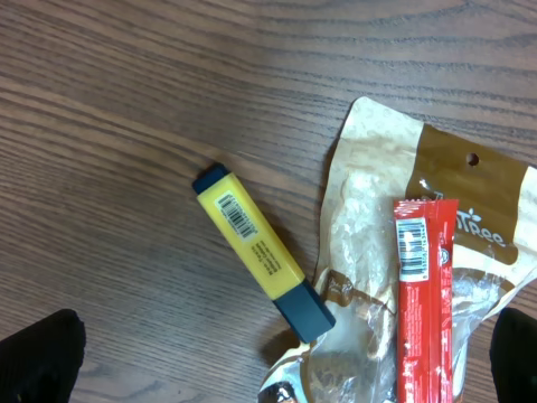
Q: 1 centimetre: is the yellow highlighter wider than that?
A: Yep.
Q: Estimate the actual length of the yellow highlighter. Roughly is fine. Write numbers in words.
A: Twelve centimetres.
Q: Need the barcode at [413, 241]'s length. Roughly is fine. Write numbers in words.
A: Three centimetres.
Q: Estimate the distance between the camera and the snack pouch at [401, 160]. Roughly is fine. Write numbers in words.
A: Twenty centimetres.
